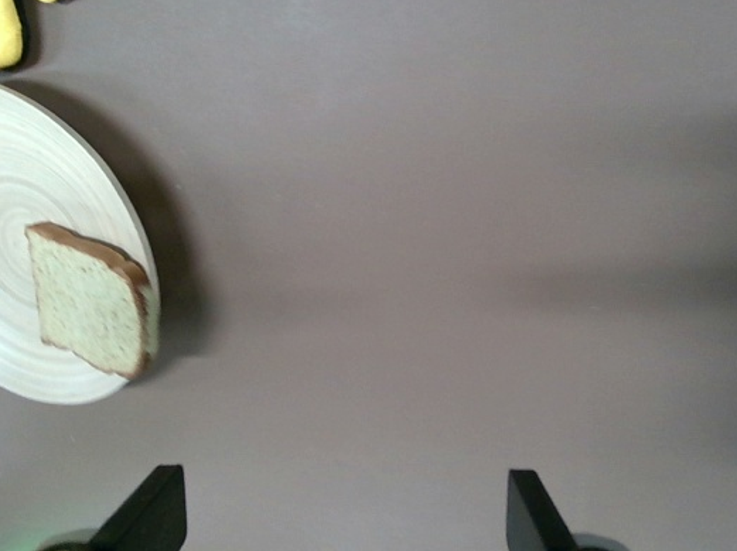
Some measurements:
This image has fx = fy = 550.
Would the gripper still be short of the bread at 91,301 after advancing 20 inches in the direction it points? no
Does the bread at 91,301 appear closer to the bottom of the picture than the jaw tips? no
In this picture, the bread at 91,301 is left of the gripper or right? left
